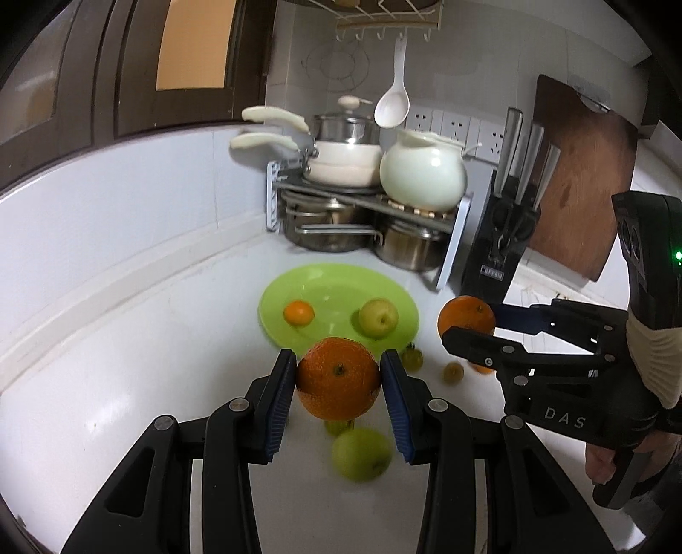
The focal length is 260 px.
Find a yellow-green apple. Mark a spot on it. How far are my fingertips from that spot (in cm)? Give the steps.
Where the fingertips would meet: at (338, 357), depth ≈ 13.1 cm
Yellow-green apple: at (378, 318), depth ≈ 31.4 cm
Forward = object depth − fingertip depth = 31.4 − 13.1 = 18.3 cm
Right of the fingertips ≈ 4.9 cm
Down from the fingertips ≈ 0.0 cm
Distance = √(forward² + right² + down²) = √(18.3² + 4.9² + 0.0²) = 18.9 cm
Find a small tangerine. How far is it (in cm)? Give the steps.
Location: (299, 313)
Edge pixels: (289, 303), (309, 324)
Size in pixels = √((309 − 289)² + (324 − 303)²) = 29 px
Real size ≈ 3.6 cm
Distance = focal length × real size ÷ size in pixels = 260 × 3.6 ÷ 29 = 32.3 cm
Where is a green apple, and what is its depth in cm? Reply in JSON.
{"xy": [361, 454], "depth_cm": 17.1}
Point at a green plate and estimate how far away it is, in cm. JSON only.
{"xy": [333, 277], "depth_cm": 43.9}
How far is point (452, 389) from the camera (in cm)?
27.8
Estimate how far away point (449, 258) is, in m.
0.392
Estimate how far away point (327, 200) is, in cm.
45.9
